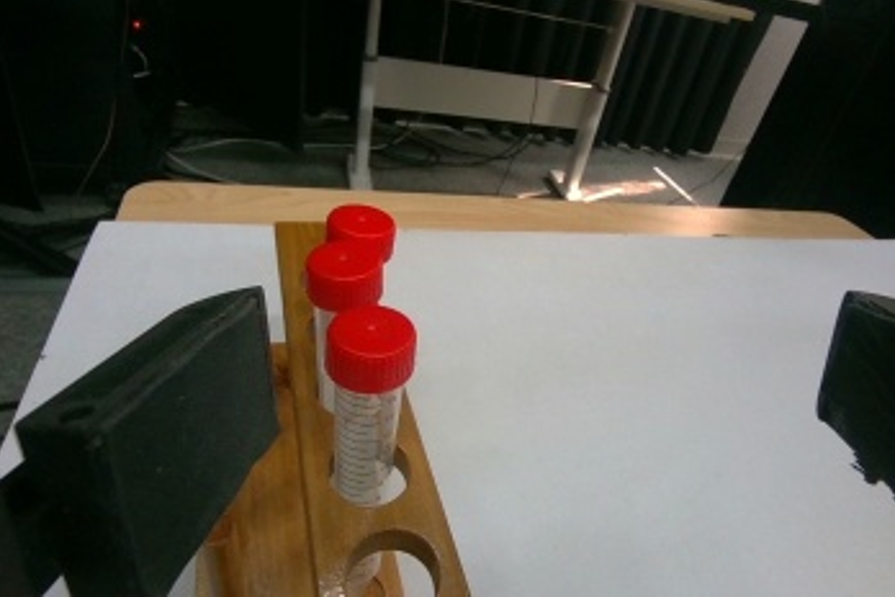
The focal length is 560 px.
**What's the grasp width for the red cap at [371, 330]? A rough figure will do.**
2 cm

